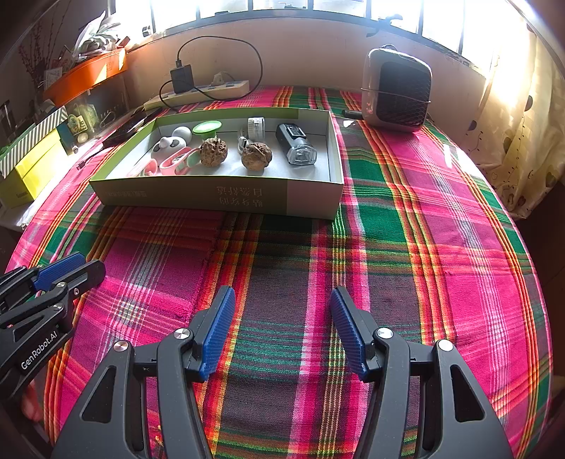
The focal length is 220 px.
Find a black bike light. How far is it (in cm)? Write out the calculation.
Location: (296, 144)
Edge pixels: (282, 151), (306, 139)
Apparent size = sqrt((306 - 282)**2 + (151 - 139)**2) = 27 px
Actual size ~ 2.6 cm
Distance = focal length * actual size / apparent size = 220 * 2.6 / 27 = 21.2 cm
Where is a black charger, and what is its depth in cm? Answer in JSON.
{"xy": [182, 79], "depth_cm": 35.7}
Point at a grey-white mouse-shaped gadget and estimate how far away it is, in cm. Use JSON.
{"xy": [168, 144], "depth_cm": 20.7}
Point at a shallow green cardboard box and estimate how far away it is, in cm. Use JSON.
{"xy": [219, 196], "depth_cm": 15.4}
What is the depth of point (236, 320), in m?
0.116
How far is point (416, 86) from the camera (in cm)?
21.4
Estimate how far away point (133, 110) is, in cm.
44.6
